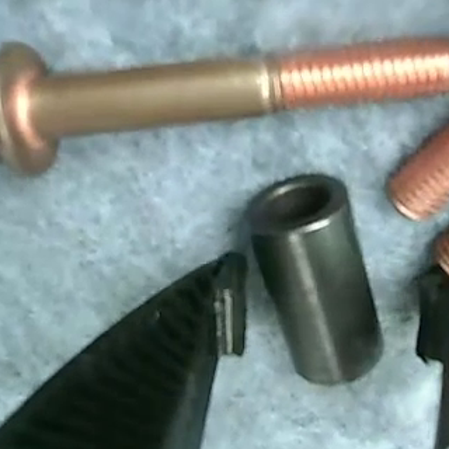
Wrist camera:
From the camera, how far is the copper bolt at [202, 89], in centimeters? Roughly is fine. It's about 9 centimeters away.
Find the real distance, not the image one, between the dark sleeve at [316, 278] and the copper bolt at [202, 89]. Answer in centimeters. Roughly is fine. Roughly 4 centimeters.
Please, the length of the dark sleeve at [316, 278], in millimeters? It comes to about 38 millimeters.
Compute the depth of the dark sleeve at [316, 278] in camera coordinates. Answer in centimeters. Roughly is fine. I'd say 10 centimeters.
